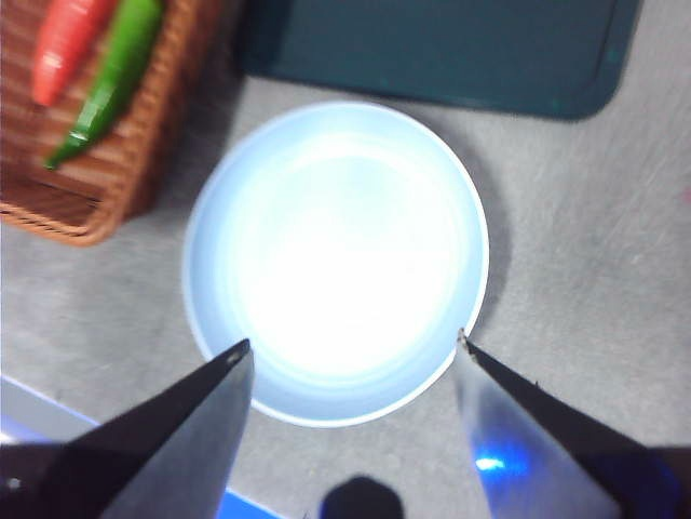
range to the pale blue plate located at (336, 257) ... 12.7 inches.
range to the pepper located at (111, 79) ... 13.8 inches.
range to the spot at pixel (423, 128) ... 11.3 inches.
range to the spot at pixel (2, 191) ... 14.3 inches.
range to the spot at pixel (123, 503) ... 2.7 inches.
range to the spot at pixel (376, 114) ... 11.9 inches.
